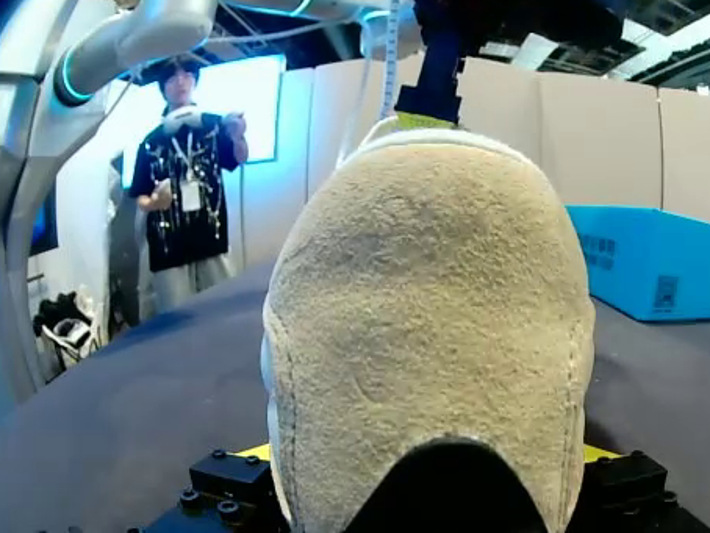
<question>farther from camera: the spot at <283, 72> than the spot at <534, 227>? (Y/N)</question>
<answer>Y.</answer>
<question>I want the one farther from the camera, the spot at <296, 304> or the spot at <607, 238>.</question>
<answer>spot at <607, 238></answer>
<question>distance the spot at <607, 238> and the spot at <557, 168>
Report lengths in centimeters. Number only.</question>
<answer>162.8</answer>
